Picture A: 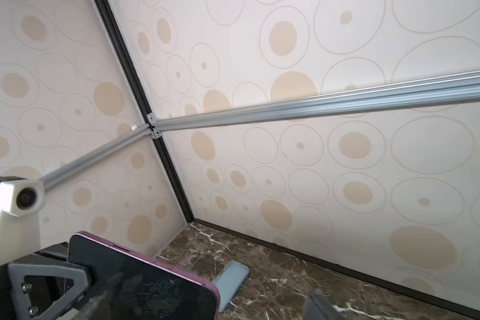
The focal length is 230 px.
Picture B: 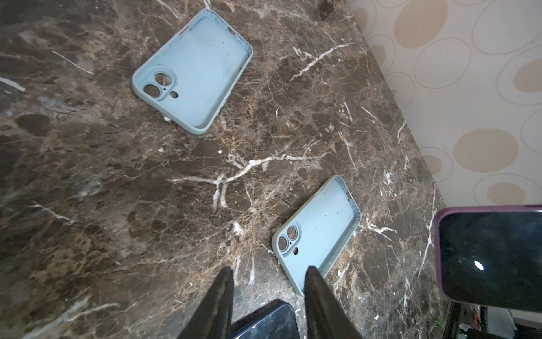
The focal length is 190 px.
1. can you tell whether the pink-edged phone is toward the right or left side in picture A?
Left
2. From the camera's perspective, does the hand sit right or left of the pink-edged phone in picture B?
Left
